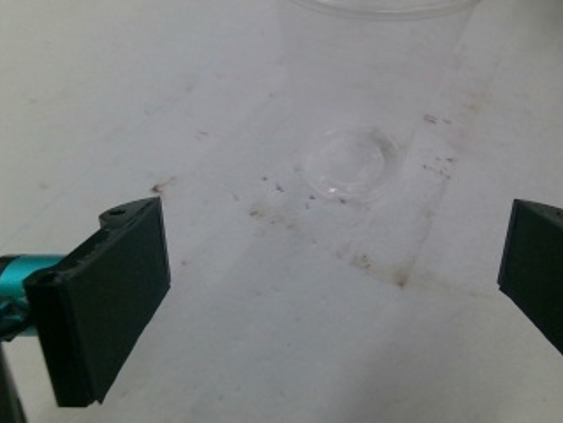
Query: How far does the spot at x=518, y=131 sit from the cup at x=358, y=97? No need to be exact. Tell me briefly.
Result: Somewhere around 87 mm.
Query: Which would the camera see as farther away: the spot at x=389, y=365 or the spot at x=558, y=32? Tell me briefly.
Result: That would be the spot at x=558, y=32.
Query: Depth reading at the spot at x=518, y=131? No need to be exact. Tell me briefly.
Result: Roughly 196 mm from the viewpoint.
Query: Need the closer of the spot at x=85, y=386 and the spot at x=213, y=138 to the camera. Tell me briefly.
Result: The spot at x=85, y=386 is closer to the camera.
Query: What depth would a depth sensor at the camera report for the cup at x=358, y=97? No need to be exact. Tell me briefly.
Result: Roughly 217 mm.
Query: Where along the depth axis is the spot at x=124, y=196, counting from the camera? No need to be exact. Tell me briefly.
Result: The spot at x=124, y=196 sits about 184 mm away.
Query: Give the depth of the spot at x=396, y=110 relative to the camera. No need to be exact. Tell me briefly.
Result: Approximately 209 mm.
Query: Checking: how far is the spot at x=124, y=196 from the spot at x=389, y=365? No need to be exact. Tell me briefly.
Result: approx 138 mm
